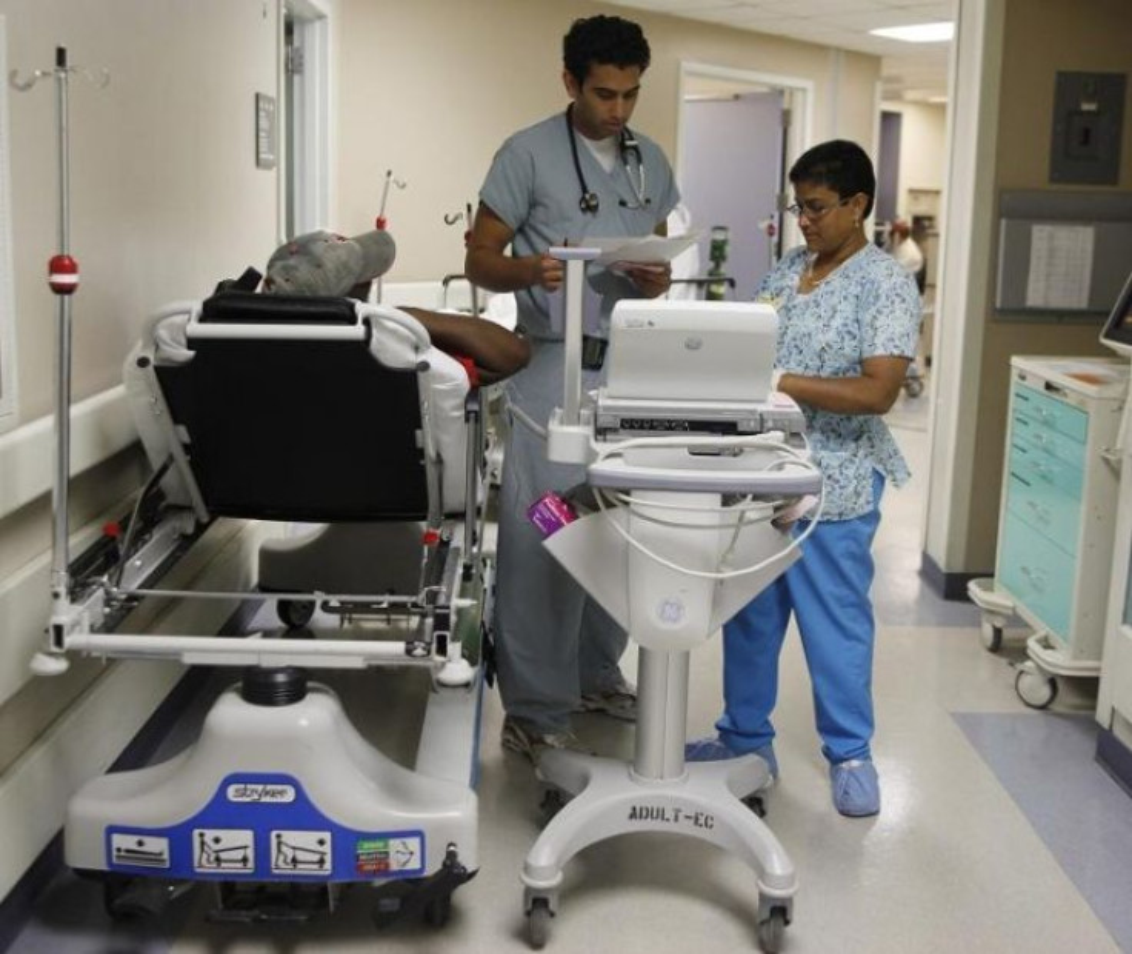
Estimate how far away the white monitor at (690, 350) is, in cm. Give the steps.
Opposite edges: (608, 348), (775, 354)
Physical span ≈ 26.3 cm
Span in the image = √((775 − 608)² + (354 − 348)²) = 167 px
Focal length ≈ 1320 px
Depth = focal length × physical span ÷ span in the image = 1320 × 26.3 ÷ 167 = 207.9 cm
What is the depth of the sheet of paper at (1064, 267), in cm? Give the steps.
Opposite edges: (1059, 222), (1059, 310)
Physical span ≈ 27.6 cm
Span in the image = 310 − 222 = 88 px
Depth = focal length × physical span ÷ span in the image = 1320 × 27.6 ÷ 88 = 414.0 cm
